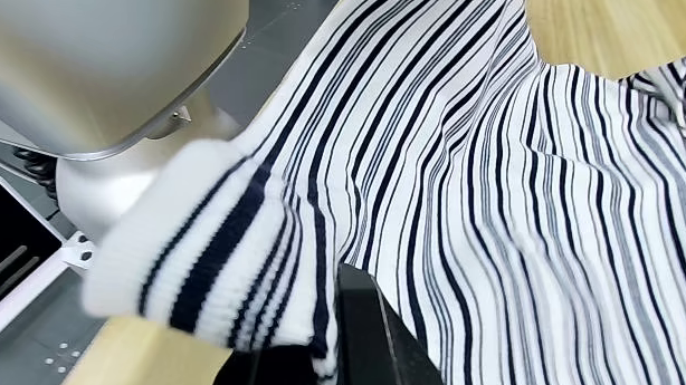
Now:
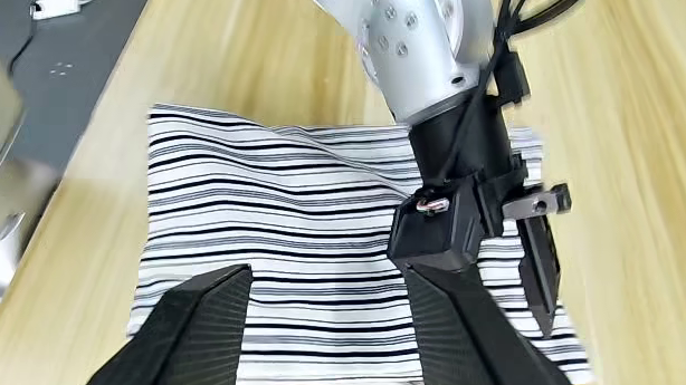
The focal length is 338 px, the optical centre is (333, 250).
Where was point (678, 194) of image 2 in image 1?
out of view
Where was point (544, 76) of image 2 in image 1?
out of view
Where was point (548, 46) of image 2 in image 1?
out of view
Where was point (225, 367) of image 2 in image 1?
on the gripper
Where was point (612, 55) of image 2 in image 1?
out of view
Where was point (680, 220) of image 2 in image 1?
out of view
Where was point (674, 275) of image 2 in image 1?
out of view
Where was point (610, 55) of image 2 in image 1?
out of view
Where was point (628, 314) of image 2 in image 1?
out of view
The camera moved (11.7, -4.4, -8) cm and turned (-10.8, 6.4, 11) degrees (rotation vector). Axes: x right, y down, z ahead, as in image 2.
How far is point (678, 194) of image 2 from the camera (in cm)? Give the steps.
In image 1: out of view, so can't triangulate
Depth ≈ 28.9 cm
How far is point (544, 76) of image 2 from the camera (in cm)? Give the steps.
In image 1: out of view, so can't triangulate
Depth ≈ 34.0 cm
